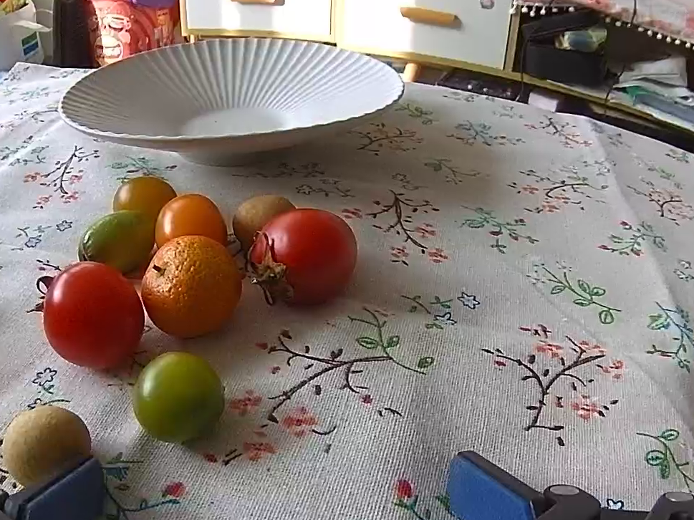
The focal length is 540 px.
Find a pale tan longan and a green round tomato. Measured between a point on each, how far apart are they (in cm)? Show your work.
Pale tan longan: pixel (46, 445), depth ≈ 14.0 cm
Green round tomato: pixel (178, 397), depth ≈ 14.9 cm
Offset across the image ≈ 4.0 cm
Depth offset = 14.9 - 14.0 = 0.9 cm
Distance = √(offset across the image² + depth offset²) = √(4.0² + 0.9²) = 4.1 cm
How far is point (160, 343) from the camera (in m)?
0.192
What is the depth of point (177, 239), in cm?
18.7
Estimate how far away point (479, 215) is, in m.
0.250
